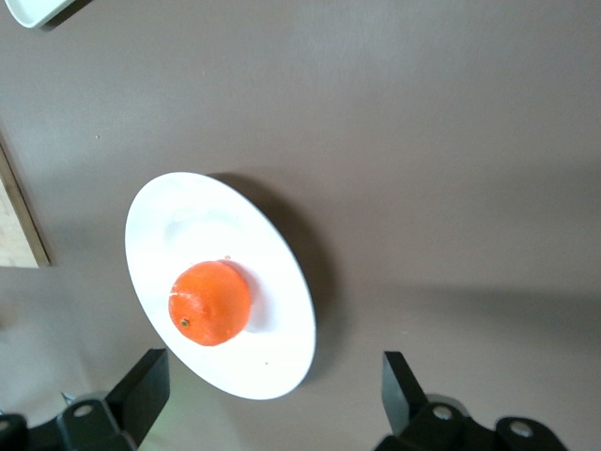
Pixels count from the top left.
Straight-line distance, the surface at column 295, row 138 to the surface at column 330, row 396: 23.3 centimeters.
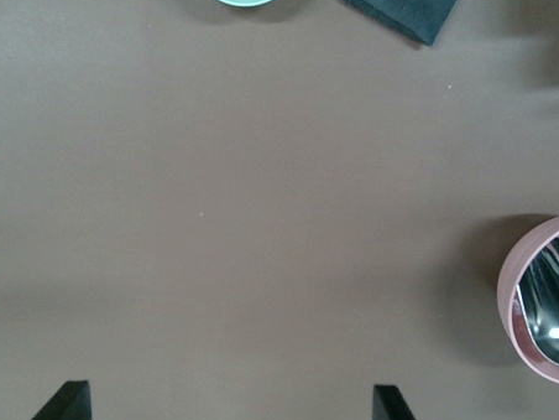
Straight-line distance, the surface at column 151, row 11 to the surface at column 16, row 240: 30.9 centimeters.
